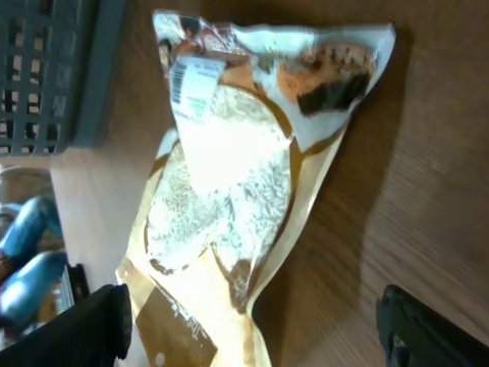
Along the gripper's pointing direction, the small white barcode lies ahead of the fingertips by 140 mm.
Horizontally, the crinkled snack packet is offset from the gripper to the right.
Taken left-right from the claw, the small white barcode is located 41 mm to the left.
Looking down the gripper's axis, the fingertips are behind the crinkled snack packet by 87 mm.
